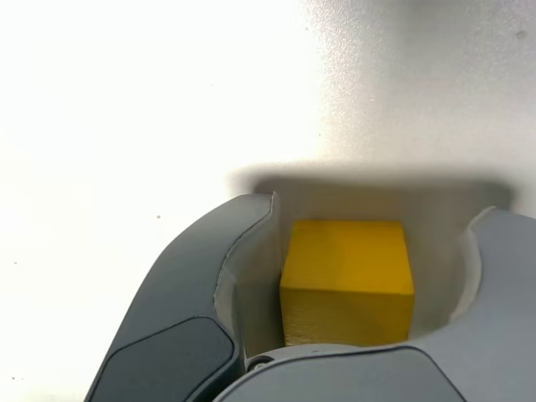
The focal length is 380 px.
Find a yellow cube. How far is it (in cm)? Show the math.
Pixel: (347, 278)
Edges: (280, 283), (413, 283)
Apparent size = 413 - 280 = 133 px
Actual size ≈ 4.0 cm
Distance from the camera = focal length × actual size / apparent size = 380 × 4.0 / 133 = 11.4 cm
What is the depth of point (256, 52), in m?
0.115
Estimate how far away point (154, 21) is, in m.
0.115
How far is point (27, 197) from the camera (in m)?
0.165
